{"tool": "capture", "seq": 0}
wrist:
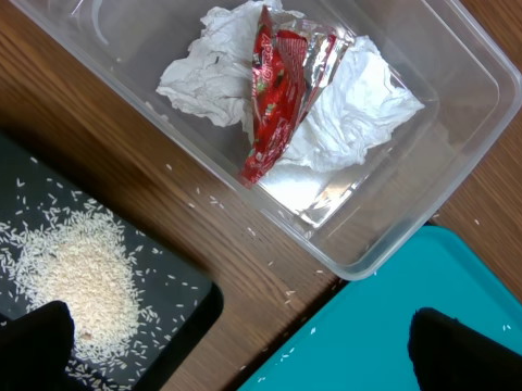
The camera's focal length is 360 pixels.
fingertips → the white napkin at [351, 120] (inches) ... 10
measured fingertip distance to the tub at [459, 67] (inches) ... 11
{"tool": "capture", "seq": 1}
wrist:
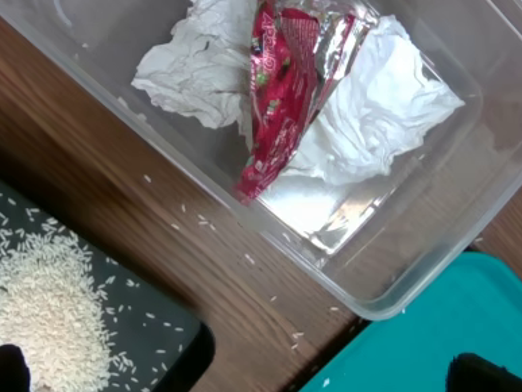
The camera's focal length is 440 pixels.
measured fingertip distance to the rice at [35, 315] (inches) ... 11
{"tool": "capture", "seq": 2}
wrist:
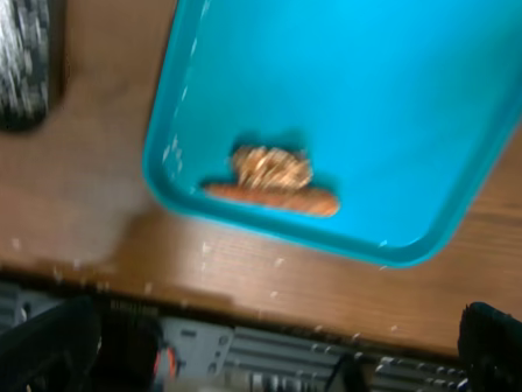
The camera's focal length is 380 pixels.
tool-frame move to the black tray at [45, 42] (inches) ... left: 7, up: 2 and forward: 9
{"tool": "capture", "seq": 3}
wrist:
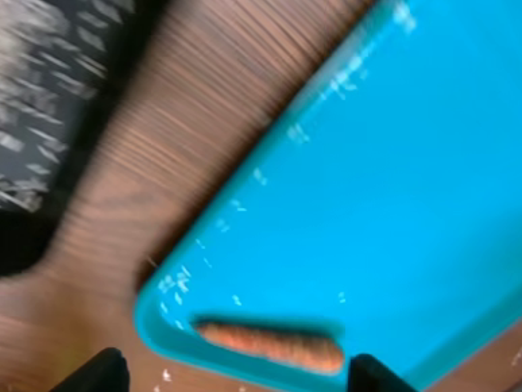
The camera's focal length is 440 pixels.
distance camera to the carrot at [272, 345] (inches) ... 12
